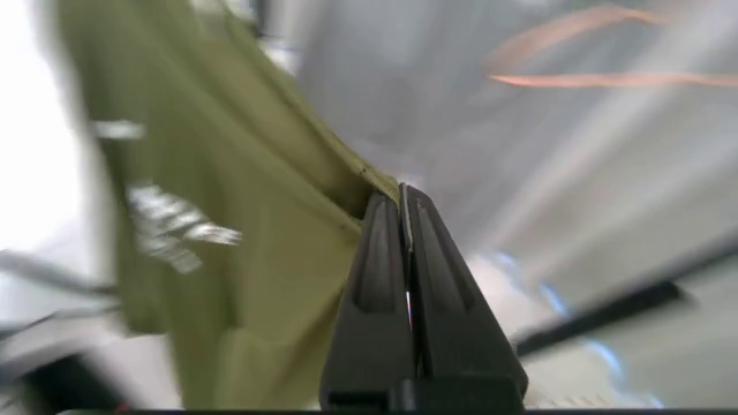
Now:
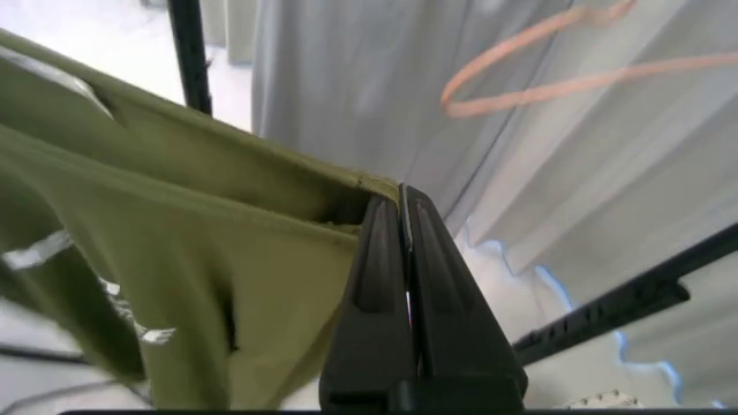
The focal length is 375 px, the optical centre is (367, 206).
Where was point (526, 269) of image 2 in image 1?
[533, 286]
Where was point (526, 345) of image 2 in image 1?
[525, 340]
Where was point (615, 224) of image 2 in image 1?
[629, 254]
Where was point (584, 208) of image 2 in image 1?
[601, 233]
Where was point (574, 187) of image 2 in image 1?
[595, 212]
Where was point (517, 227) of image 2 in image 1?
[531, 243]
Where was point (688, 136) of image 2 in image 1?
[717, 177]
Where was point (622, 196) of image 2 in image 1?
[640, 227]
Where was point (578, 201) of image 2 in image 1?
[596, 225]
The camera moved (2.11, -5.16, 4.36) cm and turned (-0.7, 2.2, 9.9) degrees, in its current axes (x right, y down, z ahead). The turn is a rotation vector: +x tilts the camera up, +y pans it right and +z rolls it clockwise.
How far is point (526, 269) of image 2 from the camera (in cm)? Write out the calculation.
Same point in image 1: (533, 286)
Lens distortion: small
Corrected for the turn = (533, 286) rotated by (0.7, -2.2, -9.9) degrees = (526, 252)
Disparity in y = 252 - 269 = -17 px
Pixels from centre = 252 - 206 = 46 px
Depth = (focal length × move down - pixels from centre × move ahead) / disparity = (375 × (-5.16) - 46 × 4.36) / (-17) = (-1935 - 200.56) / (-17) = -2135.56 / (-17) = 125.6 cm
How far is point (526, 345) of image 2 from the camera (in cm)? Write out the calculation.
Same point in image 1: (525, 340)
Lens distortion: small
Corrected for the turn = (525, 340) rotated by (0.7, -2.2, -9.9) degrees = (528, 305)
Disparity in y = 305 - 345 = -40 px
Pixels from centre = 305 - 206 = 99 px
Depth = (focal length × move down - pixels from centre × move ahead) / disparity = (375 × (-5.16) - 99 × 4.36) / (-40) = (-1935 - 431.64) / (-40) = -2366.64 / (-40) = 59.2 cm
